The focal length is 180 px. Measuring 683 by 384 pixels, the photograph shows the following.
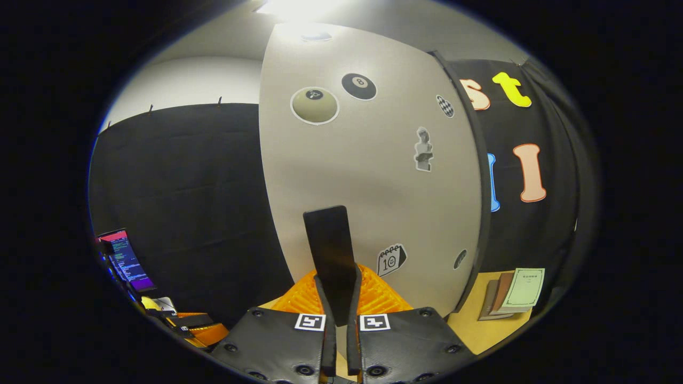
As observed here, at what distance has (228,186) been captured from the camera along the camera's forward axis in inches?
33.12

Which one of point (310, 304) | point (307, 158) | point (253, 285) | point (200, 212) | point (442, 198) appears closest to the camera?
point (310, 304)

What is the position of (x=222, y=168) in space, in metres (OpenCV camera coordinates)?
(-0.717, -0.190, 0.823)

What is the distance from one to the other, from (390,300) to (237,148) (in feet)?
3.732

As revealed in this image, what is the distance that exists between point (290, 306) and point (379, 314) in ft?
0.163

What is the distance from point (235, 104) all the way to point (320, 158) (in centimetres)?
120.9

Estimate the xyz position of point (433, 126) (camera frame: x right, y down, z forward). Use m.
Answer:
(0.143, -0.123, 0.217)

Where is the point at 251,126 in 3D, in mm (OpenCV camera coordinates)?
(-619, -541, 946)

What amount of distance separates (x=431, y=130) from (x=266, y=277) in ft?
3.837

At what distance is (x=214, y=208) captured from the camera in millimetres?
774

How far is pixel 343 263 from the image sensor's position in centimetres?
12.1

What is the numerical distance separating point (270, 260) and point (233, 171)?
26.17 inches

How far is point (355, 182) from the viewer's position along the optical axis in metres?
0.161

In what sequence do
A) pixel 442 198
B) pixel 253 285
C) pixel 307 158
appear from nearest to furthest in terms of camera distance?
pixel 307 158 → pixel 442 198 → pixel 253 285

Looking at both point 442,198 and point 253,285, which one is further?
point 253,285

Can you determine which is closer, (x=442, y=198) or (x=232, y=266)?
(x=442, y=198)

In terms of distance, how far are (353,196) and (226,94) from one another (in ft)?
4.323

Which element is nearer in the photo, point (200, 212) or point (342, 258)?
point (342, 258)

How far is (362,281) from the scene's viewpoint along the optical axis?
0.358 feet

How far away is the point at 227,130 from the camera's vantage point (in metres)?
0.836

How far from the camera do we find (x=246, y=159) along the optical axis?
0.920 m

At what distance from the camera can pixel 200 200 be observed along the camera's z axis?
0.714m

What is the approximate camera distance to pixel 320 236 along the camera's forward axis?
11.7 cm
